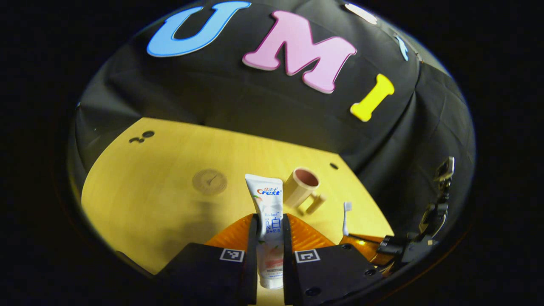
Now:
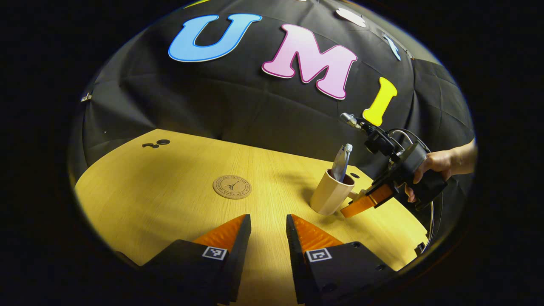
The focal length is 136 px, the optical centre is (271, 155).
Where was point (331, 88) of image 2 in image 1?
[319, 81]
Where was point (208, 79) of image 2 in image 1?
[188, 71]
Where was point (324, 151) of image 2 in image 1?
[305, 139]
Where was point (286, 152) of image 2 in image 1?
[267, 140]
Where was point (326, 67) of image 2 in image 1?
[317, 59]
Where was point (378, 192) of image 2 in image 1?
moved
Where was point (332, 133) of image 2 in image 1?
[315, 123]
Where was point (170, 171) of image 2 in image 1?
[157, 169]
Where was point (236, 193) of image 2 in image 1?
[213, 188]
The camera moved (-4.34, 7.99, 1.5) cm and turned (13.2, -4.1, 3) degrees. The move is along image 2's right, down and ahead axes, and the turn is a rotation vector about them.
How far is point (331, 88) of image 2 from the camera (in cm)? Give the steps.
In image 1: (319, 81)
Lens distortion: too large to triangulate
Depth ≈ 43.7 cm
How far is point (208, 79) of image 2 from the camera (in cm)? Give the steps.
In image 1: (188, 71)
Lens distortion: too large to triangulate
Depth ≈ 36.3 cm
